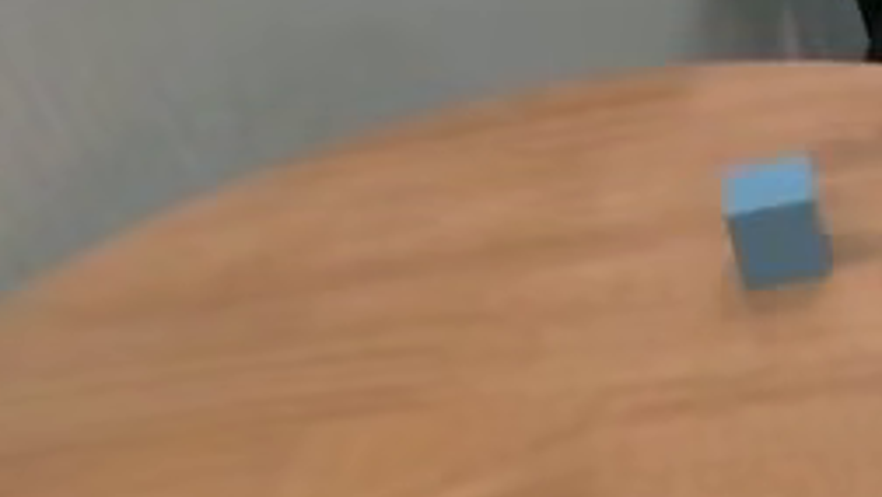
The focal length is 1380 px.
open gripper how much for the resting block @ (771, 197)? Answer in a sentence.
Edge to edge, the resting block @ (771, 197) spans 2.9 centimetres.
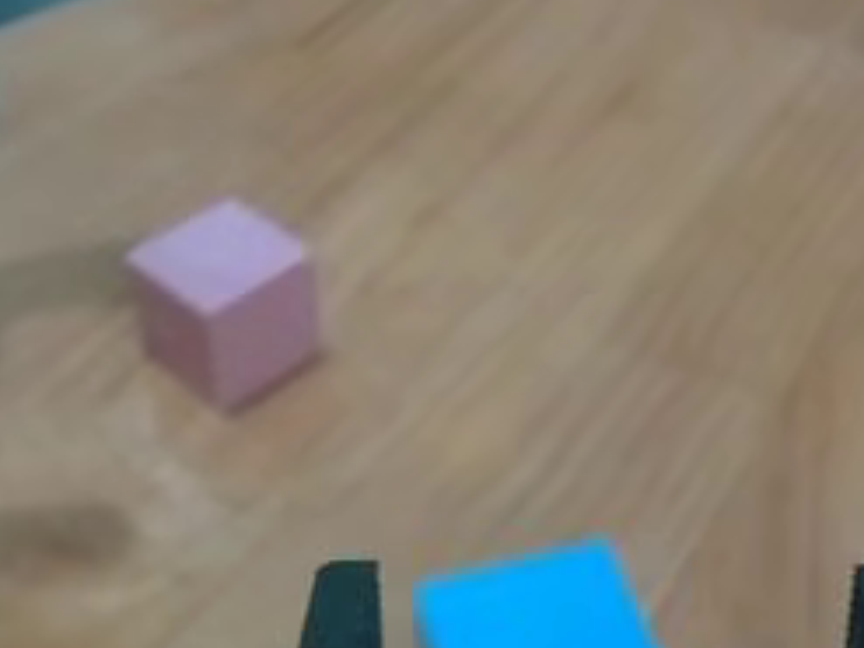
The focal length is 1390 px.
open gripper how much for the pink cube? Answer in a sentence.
Edge to edge, the pink cube spans 4.3 centimetres.
